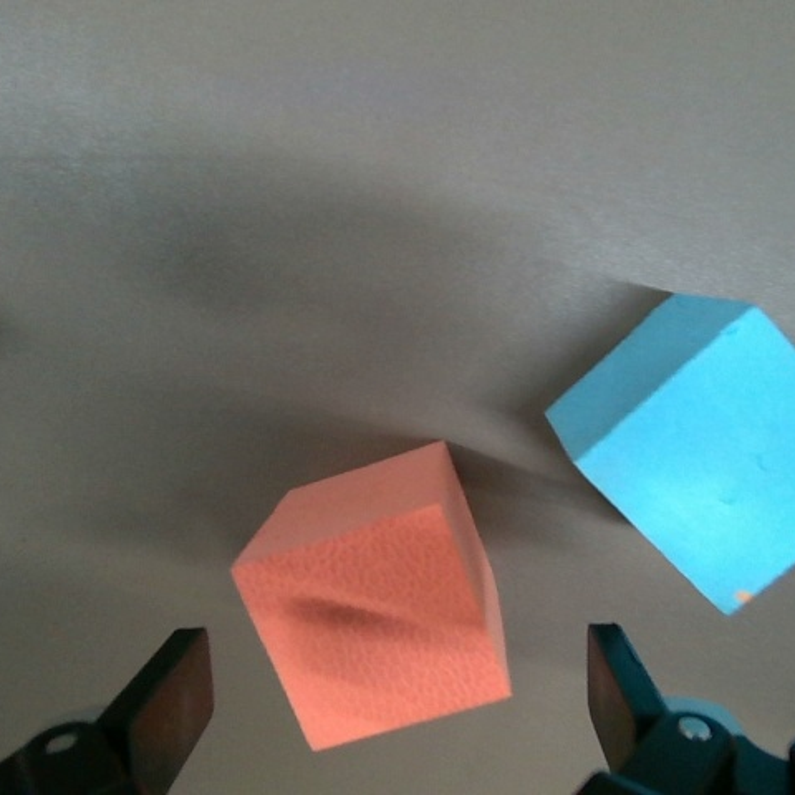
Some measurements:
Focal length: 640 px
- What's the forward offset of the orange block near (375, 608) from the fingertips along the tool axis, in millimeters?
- 6 mm.
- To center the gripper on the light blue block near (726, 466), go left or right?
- Right.
